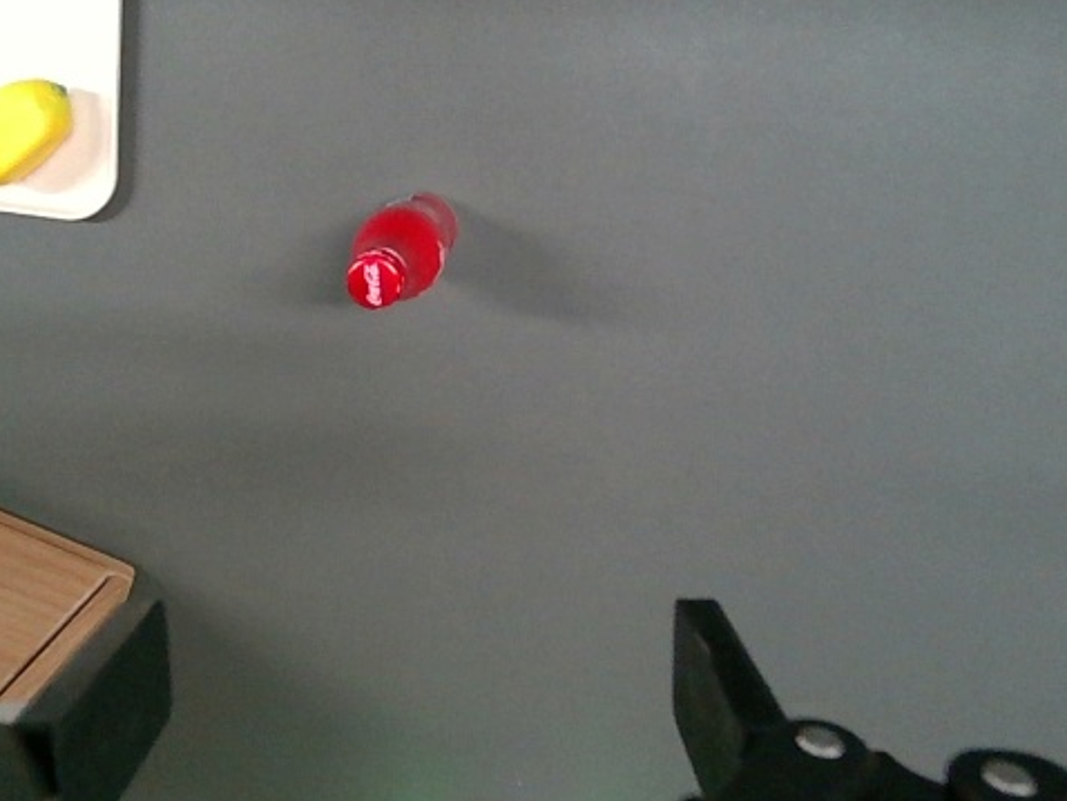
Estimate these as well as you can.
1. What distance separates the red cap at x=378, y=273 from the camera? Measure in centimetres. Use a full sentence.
The depth at the red cap at x=378, y=273 is 41.9 centimeters.
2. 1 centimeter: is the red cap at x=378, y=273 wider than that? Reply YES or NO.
YES
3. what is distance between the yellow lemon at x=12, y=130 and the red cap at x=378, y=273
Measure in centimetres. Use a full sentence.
A straight line from the yellow lemon at x=12, y=130 to the red cap at x=378, y=273 would be 28.4 centimeters long.
